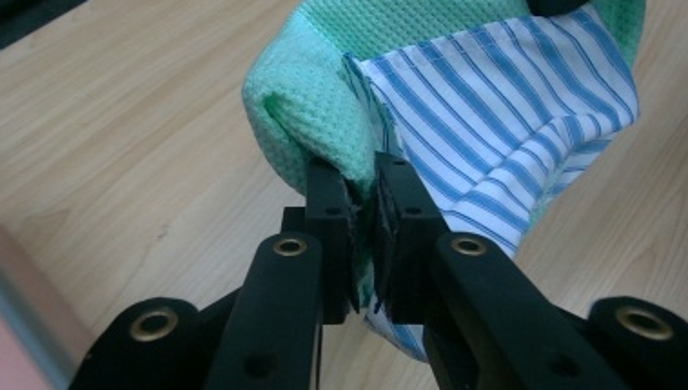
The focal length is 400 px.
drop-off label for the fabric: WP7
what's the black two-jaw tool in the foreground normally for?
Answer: It's a gripper, used to grasp, hold and move objects.
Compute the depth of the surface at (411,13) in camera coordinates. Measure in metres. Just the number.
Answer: 0.127
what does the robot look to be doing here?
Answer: It seems to be gripping and lifting or moving a piece of fabric over a wooden surface.
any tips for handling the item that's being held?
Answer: It's soft and floppy, so keep a firm pinch on it and move slowly so it doesn't slip or bunch up.
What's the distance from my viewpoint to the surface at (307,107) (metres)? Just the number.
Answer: 0.094
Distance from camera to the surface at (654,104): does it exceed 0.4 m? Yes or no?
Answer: no
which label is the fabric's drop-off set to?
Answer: WP7
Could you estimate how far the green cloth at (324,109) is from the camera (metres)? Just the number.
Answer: 0.095
